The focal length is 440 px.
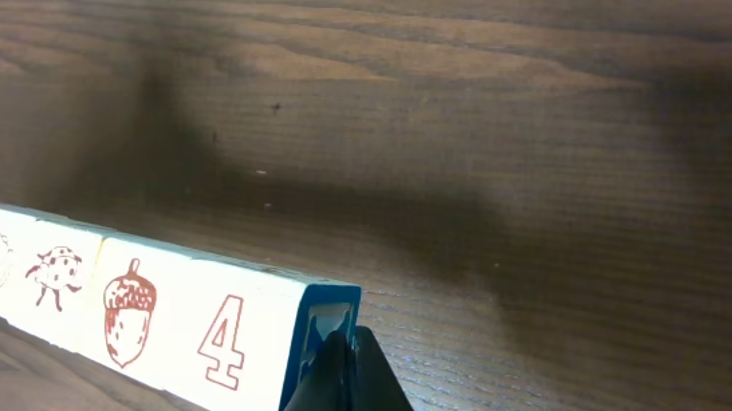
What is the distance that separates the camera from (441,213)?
184 millimetres

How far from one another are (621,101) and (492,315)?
98mm

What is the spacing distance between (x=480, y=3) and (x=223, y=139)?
0.143 m

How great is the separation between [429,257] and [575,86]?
0.092 meters

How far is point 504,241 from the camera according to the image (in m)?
0.174

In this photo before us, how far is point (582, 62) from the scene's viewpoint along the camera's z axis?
7.25 inches

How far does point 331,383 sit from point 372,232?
12.3cm

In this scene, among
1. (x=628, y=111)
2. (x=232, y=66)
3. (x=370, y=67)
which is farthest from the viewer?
(x=232, y=66)

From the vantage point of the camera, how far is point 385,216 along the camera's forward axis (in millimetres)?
190

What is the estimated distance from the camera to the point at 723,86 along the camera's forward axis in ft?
0.549

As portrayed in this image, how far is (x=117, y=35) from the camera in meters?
0.273

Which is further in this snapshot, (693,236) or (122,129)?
(122,129)

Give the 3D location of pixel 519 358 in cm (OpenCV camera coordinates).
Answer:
(5.6, 5.6, 16.2)

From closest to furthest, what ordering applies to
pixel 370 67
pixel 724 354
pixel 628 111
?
pixel 724 354, pixel 628 111, pixel 370 67

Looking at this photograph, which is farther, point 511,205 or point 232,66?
point 232,66

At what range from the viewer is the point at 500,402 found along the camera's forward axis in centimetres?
15.9

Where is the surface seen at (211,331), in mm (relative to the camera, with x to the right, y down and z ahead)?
(-34, 28, 93)

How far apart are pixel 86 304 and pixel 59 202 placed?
18.4 cm

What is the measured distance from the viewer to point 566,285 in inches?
6.45

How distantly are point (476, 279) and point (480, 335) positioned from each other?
0.021 m

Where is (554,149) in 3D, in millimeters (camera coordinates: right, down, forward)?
(75, -22, 178)

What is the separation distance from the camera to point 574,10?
19.1 cm
